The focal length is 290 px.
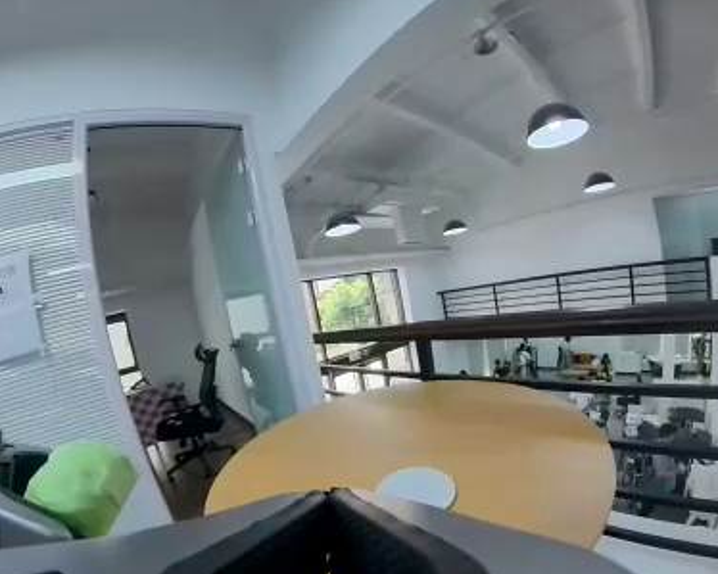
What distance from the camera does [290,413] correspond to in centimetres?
165.6

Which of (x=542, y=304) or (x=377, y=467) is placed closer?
(x=377, y=467)

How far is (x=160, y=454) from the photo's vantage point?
2.450 metres

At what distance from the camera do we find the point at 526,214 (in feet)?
19.120

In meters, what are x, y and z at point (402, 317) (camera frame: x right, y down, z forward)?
(1.035, 0.715, 6.872)

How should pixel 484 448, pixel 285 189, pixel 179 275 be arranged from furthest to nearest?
pixel 285 189 > pixel 179 275 > pixel 484 448

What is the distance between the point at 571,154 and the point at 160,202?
7.147 metres

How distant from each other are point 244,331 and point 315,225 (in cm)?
357.7

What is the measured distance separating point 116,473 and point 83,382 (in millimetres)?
1344

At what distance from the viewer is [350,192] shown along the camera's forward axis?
211.04 inches

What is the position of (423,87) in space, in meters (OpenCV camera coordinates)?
(0.838, -2.591, 3.496)

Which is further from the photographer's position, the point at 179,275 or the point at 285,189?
the point at 285,189

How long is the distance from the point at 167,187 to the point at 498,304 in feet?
22.115

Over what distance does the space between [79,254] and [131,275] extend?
3.051 m

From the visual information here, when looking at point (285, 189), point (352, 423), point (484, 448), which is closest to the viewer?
point (484, 448)

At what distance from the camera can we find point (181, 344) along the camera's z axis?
3759 millimetres

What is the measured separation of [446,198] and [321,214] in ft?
10.067

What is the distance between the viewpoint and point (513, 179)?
591.7cm

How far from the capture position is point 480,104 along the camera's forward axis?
13.105ft

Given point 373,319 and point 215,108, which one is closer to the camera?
point 215,108

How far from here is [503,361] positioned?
5.617 metres

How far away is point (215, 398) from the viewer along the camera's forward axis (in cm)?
225.3

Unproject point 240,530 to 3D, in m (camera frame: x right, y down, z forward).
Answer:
(-0.032, 0.065, 0.057)
